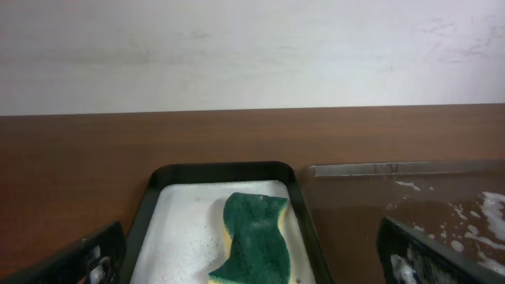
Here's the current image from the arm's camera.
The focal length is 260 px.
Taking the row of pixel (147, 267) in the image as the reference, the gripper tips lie above it.
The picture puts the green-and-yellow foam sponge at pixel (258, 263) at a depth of 23 cm.
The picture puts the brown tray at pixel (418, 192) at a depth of 37 cm.
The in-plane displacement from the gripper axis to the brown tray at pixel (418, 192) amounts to 24 cm to the right and 16 cm down.
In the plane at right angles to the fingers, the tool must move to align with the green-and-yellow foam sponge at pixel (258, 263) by 1 cm to the right and 13 cm down.
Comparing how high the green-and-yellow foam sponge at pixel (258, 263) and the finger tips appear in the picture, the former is lower.
